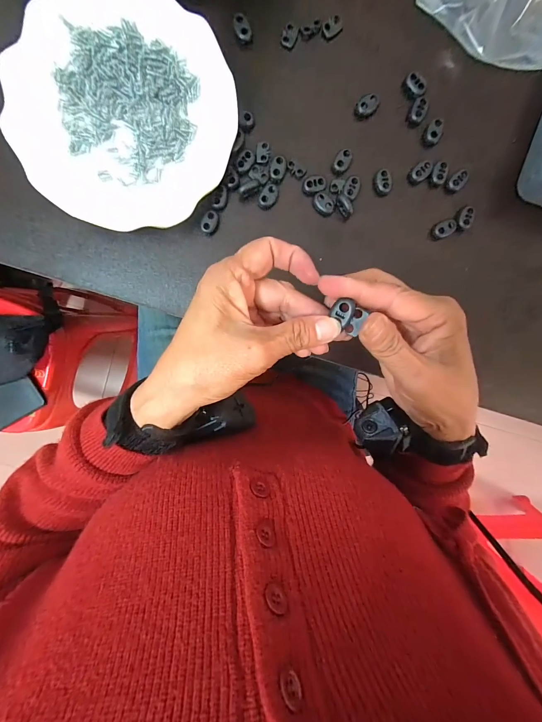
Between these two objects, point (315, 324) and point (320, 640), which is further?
point (315, 324)

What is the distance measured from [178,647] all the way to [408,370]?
0.577ft

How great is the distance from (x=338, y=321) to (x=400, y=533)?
135 mm

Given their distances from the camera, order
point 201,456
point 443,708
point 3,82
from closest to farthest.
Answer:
point 443,708, point 201,456, point 3,82

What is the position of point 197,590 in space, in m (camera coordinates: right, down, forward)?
(-0.034, 0.106, 0.140)

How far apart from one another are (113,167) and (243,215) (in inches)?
4.70

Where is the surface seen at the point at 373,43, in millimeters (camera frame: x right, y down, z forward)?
(91, -280, 266)

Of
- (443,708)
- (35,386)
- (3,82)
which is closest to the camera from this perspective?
(443,708)

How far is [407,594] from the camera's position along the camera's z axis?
15.5 cm

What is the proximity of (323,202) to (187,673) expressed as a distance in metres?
0.320

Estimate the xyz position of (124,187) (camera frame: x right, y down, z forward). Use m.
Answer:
(-0.129, -0.153, 0.266)

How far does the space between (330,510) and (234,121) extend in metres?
0.305

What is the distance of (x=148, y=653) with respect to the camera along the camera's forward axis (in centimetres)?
12.4

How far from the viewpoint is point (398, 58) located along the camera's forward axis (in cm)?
26.7

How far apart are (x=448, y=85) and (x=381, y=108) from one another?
0.204ft

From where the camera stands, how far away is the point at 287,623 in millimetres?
132

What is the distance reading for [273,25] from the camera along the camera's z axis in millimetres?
262

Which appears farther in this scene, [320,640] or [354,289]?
[354,289]

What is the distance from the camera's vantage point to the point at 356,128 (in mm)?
276

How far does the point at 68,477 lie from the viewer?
20.2 cm

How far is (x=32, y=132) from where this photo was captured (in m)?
0.248

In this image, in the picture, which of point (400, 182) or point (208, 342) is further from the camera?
point (400, 182)

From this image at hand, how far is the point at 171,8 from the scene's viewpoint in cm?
23.5
